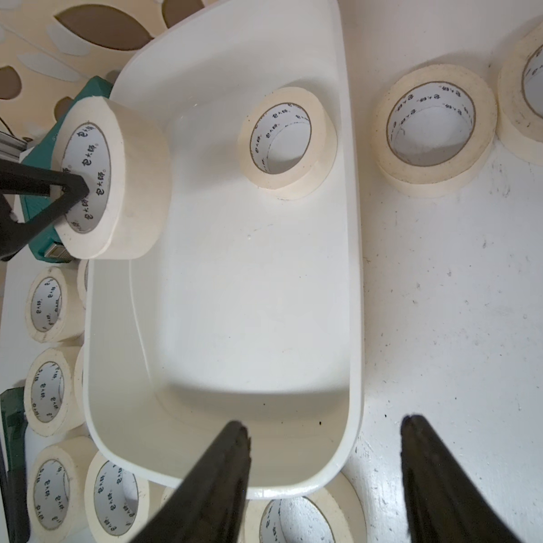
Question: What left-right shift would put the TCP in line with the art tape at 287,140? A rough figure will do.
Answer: 4cm to the left.

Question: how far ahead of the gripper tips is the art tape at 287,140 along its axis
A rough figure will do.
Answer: 35cm.

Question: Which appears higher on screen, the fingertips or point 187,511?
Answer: The fingertips.

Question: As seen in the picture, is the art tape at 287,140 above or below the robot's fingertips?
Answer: Above.

